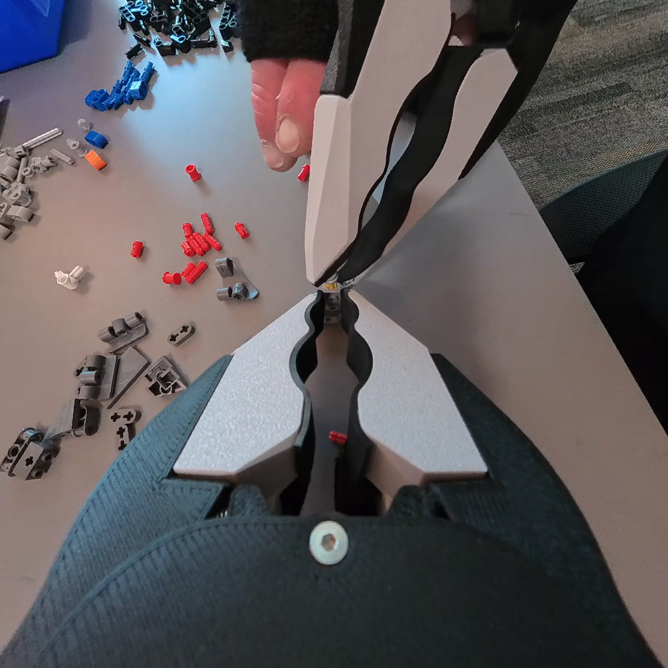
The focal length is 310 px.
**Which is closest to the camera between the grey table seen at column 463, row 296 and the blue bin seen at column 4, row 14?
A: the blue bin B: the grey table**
B

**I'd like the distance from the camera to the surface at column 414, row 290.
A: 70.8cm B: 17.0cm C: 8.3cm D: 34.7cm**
B

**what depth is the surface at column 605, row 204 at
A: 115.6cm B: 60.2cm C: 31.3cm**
C

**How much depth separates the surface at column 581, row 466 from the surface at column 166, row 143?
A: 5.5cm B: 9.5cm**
B

